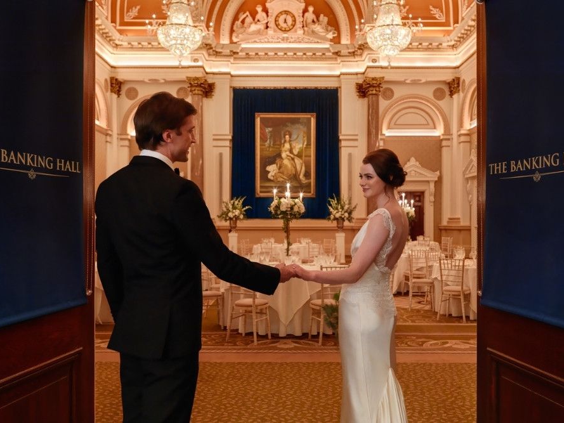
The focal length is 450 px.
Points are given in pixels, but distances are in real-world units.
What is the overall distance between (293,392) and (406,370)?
4.42ft

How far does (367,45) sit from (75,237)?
13.2 meters

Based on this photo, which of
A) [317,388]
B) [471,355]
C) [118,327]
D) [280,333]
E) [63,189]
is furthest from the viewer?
[280,333]

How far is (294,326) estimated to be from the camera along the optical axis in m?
6.36

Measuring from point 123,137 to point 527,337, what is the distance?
1398 centimetres

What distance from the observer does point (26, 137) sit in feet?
6.67

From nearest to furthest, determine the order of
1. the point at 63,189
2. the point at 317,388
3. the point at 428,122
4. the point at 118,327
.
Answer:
the point at 118,327
the point at 63,189
the point at 317,388
the point at 428,122

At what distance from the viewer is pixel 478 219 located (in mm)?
2526

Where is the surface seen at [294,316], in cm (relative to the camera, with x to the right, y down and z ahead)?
(18, 146, 632)

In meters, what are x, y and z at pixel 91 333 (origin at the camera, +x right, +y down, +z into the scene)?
(-1.09, 0.69, 2.58)

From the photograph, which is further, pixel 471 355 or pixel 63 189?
pixel 471 355

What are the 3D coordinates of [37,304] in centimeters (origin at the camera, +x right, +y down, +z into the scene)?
(-114, 44, 212)

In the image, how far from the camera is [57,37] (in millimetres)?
2234

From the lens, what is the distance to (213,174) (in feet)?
47.4

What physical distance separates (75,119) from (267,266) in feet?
4.19

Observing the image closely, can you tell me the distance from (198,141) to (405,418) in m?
12.2

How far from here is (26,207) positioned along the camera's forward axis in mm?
2027

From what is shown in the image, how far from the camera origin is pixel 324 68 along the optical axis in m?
14.7

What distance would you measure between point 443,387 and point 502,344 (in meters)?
2.14

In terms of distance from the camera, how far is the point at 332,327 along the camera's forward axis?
10.1ft

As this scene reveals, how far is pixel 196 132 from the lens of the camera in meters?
14.0

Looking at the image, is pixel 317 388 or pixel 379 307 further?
pixel 317 388
